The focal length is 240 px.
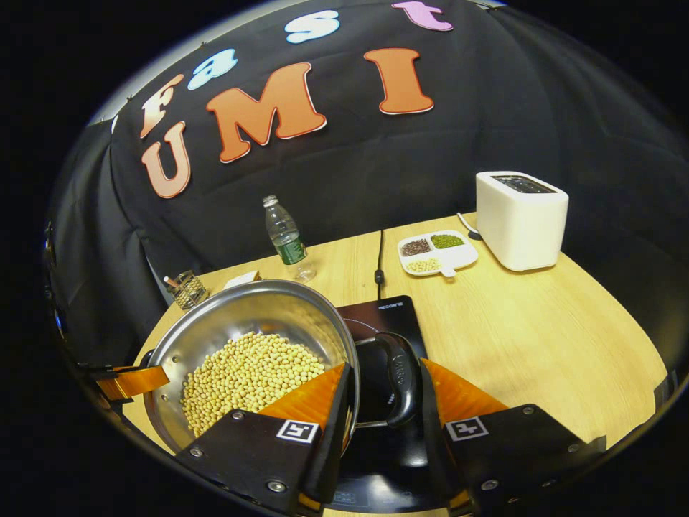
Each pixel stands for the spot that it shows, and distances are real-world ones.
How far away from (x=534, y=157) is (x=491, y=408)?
0.813 metres

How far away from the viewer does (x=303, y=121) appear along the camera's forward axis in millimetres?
532

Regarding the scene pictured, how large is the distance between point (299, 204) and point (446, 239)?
1.433 ft

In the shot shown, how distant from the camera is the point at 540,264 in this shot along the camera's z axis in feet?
0.913

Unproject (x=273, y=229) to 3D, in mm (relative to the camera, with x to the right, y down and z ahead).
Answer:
(-150, -69, 467)

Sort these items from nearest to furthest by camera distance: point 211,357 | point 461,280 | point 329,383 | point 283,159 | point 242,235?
point 329,383 < point 211,357 < point 461,280 < point 283,159 < point 242,235

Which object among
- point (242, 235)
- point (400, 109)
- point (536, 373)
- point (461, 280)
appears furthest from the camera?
point (242, 235)

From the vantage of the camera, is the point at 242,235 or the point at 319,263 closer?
the point at 319,263

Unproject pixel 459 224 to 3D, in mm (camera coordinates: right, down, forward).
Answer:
(290, -101, 530)

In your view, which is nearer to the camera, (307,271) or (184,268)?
(307,271)

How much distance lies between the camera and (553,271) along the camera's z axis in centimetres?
27.3

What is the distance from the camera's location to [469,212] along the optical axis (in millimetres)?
627

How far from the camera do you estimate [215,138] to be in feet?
1.797

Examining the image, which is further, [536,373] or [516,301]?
[516,301]

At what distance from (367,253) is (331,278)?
118mm

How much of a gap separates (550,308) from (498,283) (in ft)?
0.340

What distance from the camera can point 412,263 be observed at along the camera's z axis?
1.420 feet

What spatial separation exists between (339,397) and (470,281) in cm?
33.1

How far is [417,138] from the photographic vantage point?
0.533m

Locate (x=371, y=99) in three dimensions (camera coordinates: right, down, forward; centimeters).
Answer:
(5.1, -49.5, 48.4)

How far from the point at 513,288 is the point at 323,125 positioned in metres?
0.628

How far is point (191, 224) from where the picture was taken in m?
0.720

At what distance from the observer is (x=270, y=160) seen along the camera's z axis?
60.0 cm
